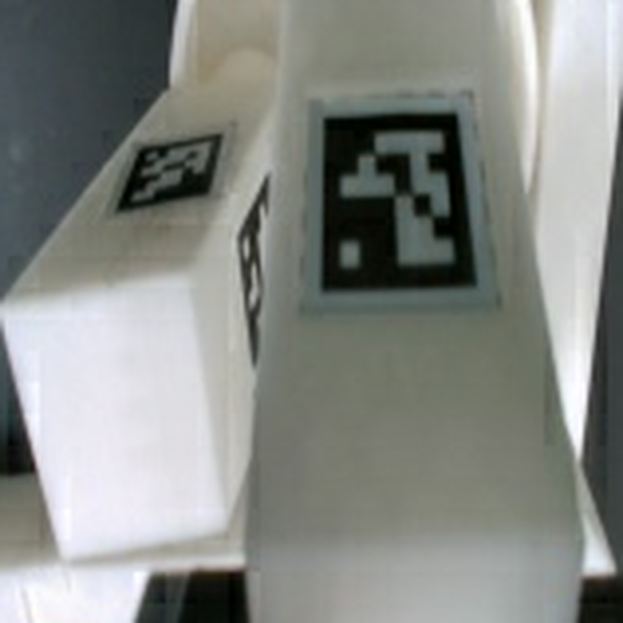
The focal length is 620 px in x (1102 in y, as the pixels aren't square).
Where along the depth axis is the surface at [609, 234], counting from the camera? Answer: It's roughly 211mm from the lens.
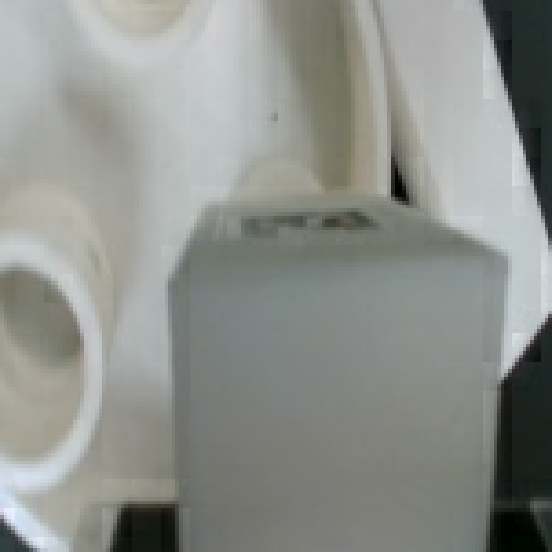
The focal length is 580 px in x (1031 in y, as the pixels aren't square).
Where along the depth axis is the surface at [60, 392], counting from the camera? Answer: It's roughly 145mm from the lens.
